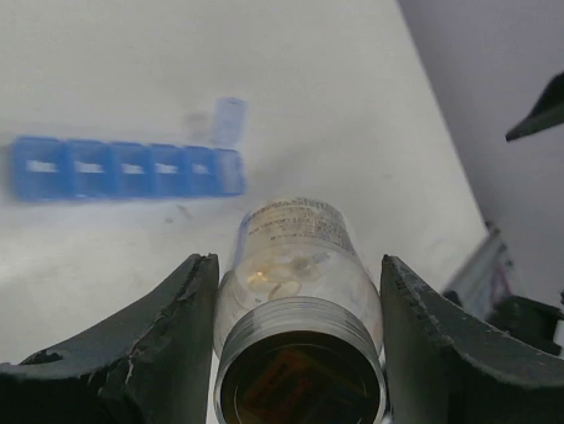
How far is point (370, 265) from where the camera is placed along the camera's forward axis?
0.53m

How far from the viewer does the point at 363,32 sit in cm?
62.1

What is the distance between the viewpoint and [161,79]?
1.301ft

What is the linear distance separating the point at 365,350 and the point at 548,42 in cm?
68.2

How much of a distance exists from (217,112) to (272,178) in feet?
0.26

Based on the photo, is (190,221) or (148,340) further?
(190,221)

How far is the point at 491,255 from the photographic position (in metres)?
0.74

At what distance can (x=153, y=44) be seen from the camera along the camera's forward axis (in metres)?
0.40

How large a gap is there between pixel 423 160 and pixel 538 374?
62.2 cm

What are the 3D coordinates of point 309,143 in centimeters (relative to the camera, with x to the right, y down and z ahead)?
(2.9, -7.1, 50.4)

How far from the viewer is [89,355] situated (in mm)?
74

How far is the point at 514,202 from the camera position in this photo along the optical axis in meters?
0.75

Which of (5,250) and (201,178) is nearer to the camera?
(5,250)

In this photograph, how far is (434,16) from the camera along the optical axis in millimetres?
711

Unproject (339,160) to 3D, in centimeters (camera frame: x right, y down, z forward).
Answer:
(6.3, -5.6, 53.0)

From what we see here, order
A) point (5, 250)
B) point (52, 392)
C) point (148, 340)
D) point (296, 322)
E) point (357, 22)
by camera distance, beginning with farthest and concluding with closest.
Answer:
point (357, 22) → point (5, 250) → point (296, 322) → point (148, 340) → point (52, 392)

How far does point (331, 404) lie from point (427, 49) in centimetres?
72.5

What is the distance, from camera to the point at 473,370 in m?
0.06

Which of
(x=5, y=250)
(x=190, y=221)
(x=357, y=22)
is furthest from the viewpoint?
(x=357, y=22)

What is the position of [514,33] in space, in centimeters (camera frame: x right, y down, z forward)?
(32.5, -24.9, 65.6)

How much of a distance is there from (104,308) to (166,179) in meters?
0.10

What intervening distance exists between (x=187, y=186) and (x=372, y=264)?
0.25m

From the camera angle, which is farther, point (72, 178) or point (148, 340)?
point (72, 178)
